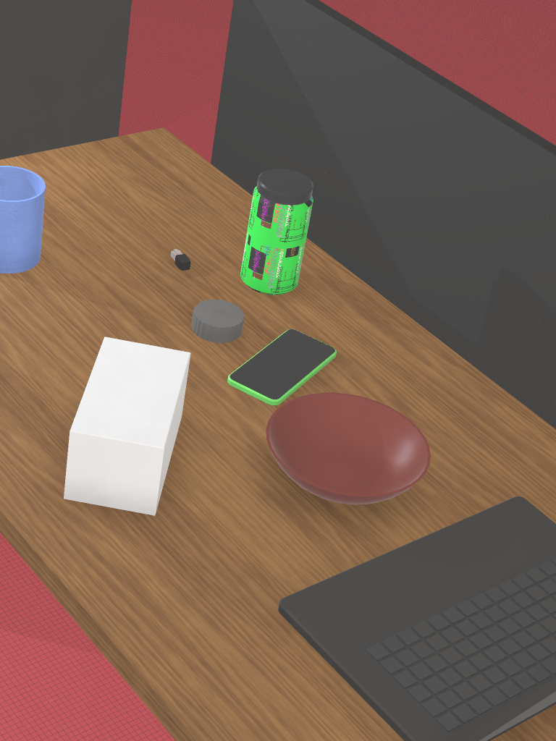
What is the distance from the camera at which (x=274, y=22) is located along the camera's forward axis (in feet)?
6.866

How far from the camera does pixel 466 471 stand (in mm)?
1625

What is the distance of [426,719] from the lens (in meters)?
1.308

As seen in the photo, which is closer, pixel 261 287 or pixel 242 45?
pixel 261 287

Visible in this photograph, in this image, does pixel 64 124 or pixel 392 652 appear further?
pixel 64 124

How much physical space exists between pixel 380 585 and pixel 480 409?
35.4cm

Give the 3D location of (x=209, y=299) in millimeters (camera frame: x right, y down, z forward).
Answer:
(-81, -83, 1787)

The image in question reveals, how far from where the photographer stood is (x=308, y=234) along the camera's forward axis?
215.5cm

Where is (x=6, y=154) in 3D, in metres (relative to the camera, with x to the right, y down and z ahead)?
(-0.394, -0.313, 2.197)

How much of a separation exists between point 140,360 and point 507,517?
0.409m

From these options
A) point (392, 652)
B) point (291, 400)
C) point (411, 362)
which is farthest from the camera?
point (411, 362)

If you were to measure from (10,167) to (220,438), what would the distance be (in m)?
0.461

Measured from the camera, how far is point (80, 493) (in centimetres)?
148.4

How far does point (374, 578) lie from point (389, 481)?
0.159 metres

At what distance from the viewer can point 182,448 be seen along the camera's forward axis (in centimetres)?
158.4

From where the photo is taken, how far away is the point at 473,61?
4.328 metres

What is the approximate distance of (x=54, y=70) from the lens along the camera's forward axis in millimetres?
2170
